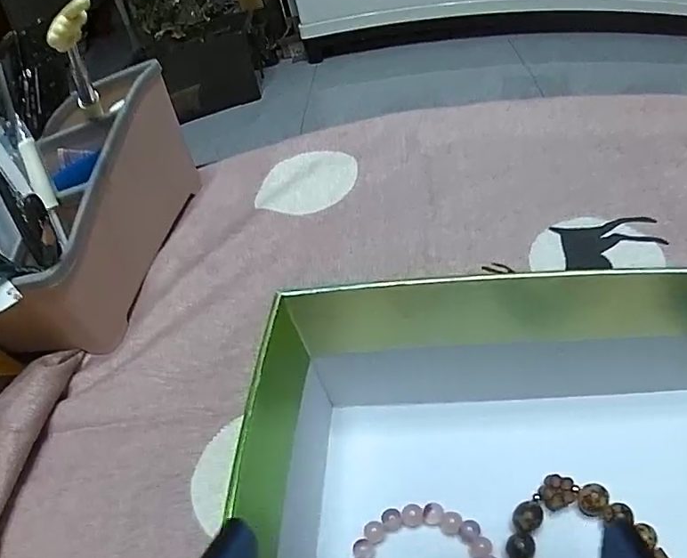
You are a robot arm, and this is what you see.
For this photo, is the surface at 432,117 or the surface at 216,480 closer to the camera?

surface at 216,480

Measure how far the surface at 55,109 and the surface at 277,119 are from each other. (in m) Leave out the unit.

1.154

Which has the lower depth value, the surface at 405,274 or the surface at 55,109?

surface at 405,274

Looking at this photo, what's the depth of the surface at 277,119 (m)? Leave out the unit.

1.461

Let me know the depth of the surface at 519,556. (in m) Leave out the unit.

0.163

